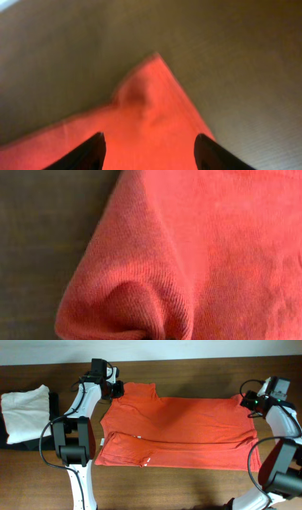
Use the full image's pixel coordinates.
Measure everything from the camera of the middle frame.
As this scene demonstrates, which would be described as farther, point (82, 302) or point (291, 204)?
point (291, 204)

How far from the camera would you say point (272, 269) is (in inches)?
6.19

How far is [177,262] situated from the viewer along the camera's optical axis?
0.428 ft

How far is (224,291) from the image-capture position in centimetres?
14.8

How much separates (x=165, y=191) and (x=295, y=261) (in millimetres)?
83

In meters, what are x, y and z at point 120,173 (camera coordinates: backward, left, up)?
(-0.138, 0.014, 0.036)

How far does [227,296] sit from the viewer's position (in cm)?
14.8

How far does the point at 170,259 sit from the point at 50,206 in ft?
0.18

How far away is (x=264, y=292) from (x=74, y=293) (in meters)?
0.09

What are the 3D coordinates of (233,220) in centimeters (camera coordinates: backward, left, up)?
(-15.1, -4.1, 1.7)

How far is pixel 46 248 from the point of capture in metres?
0.13

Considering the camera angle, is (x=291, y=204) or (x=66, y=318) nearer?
(x=66, y=318)

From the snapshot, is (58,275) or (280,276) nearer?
(58,275)

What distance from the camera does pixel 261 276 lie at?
155 millimetres

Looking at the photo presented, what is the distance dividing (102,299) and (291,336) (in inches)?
3.85

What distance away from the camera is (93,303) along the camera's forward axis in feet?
0.39

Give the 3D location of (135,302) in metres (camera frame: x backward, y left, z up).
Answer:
(-0.115, 0.005, -0.017)

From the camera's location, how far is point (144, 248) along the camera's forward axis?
120mm

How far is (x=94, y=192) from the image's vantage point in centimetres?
13.5

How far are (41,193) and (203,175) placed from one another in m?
0.07

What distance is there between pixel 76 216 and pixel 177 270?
4.8cm
